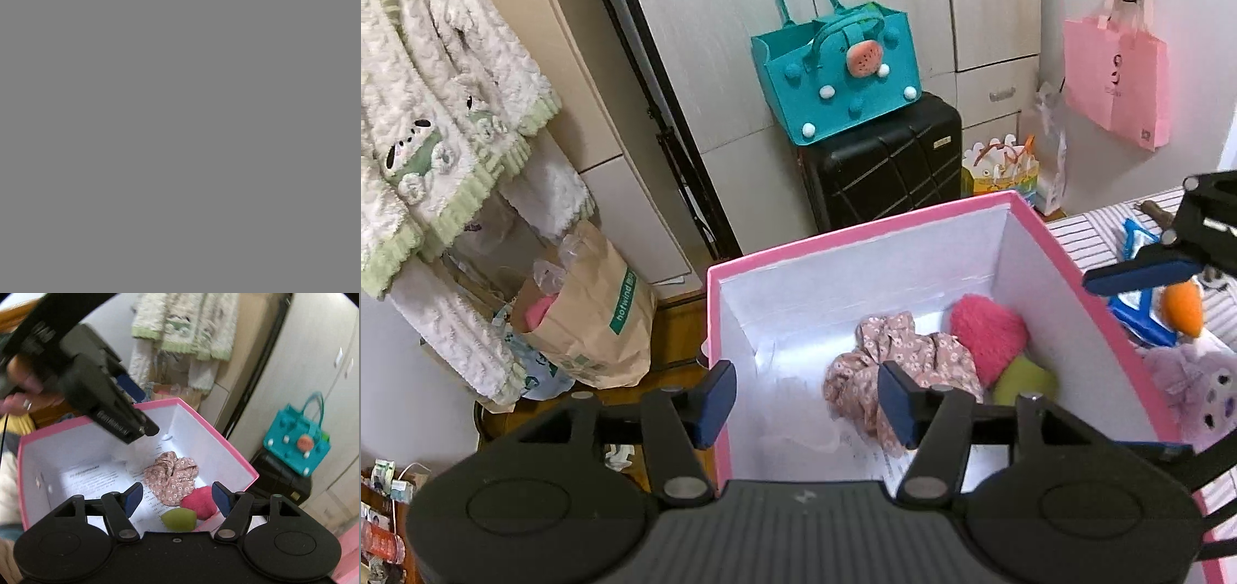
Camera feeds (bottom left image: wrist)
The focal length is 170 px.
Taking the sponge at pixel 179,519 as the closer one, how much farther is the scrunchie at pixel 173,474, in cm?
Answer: Approx. 5.3 cm
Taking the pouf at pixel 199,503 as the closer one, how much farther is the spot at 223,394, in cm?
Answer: Approx. 78.2 cm
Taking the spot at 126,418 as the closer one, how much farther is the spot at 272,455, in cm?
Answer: Approx. 54.6 cm
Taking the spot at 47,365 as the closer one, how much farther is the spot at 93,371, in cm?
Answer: Approx. 2.4 cm
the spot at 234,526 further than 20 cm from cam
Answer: No
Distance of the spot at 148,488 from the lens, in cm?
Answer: Approx. 28.2 cm
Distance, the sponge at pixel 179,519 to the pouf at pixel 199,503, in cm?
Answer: Approx. 4.1 cm
